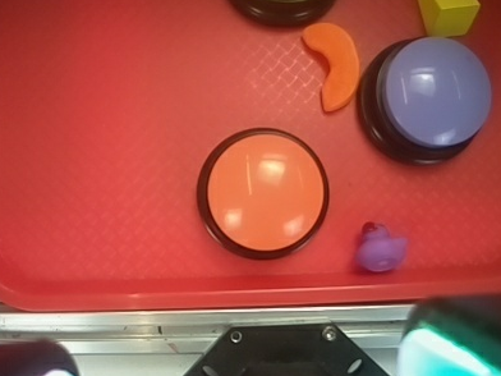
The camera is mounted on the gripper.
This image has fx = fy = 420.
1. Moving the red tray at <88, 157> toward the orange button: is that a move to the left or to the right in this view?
right
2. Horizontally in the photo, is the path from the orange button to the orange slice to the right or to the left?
right
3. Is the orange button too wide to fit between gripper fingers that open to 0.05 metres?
Yes.
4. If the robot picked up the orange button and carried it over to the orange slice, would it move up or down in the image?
up
